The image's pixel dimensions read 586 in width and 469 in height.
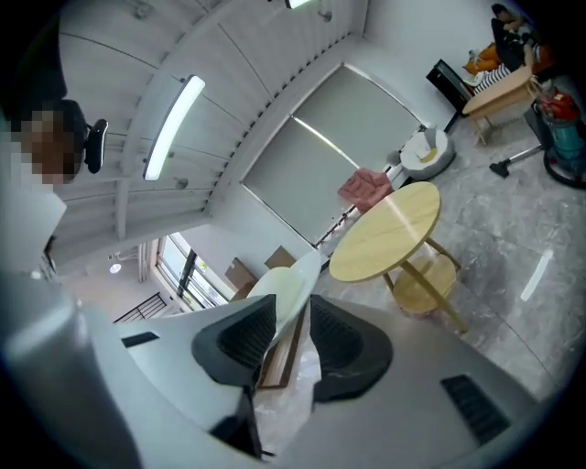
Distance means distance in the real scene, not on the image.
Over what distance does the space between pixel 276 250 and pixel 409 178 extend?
109.72 inches

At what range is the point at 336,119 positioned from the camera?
2.06 m

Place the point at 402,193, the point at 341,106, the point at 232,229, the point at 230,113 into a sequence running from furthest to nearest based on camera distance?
the point at 232,229 → the point at 341,106 → the point at 230,113 → the point at 402,193

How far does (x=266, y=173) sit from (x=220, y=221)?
1.49 m

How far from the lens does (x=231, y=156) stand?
238.5 centimetres

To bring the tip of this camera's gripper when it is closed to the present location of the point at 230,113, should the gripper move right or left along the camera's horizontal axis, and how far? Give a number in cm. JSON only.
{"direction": "left", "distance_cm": 92.0}

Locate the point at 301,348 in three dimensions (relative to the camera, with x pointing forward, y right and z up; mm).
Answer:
(1299, 99, -1372)

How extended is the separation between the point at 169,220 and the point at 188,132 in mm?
1558

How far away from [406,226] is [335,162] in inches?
89.01

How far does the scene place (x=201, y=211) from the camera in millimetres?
2855

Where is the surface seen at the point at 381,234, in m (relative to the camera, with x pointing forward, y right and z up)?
(0.478, 0.337, -0.023)

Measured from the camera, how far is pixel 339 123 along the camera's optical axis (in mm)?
2070

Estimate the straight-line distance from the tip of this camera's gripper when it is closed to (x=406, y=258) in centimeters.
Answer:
35.9

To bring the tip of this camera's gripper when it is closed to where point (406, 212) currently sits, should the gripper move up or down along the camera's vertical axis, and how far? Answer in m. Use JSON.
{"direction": "up", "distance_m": 0.116}

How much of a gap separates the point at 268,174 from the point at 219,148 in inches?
40.22

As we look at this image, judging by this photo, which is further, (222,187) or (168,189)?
(222,187)

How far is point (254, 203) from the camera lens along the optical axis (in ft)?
8.74

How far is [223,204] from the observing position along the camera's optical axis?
9.223 ft

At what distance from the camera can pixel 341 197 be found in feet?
7.80

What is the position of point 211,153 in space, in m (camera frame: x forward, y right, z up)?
(1.925, -1.351, 1.246)

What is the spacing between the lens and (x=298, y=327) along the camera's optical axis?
1678 millimetres

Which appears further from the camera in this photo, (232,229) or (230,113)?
(232,229)

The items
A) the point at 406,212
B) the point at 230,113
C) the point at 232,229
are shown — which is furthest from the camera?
the point at 232,229

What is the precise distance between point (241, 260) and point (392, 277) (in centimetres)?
285.7

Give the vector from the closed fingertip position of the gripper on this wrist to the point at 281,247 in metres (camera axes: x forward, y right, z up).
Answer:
(2.594, -0.220, -0.316)

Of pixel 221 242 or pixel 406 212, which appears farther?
pixel 221 242

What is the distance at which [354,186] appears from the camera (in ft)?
7.00
